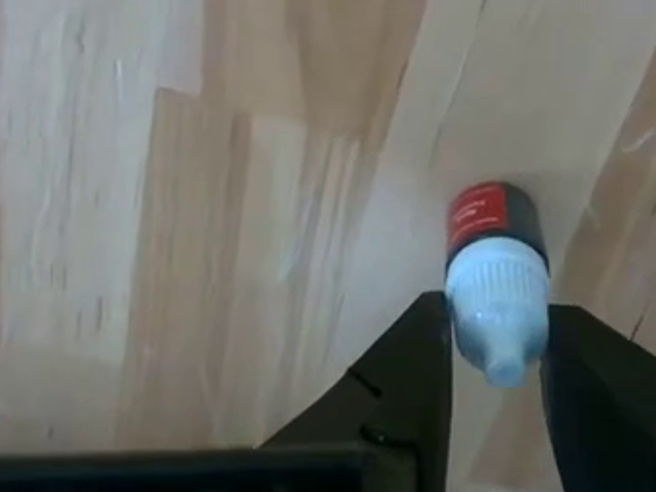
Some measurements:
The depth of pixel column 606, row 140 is 12 centimetres.
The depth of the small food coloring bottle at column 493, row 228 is 11 centimetres.
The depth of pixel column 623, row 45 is 11 centimetres.
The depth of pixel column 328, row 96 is 12 centimetres.
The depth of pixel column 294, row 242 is 13 centimetres.
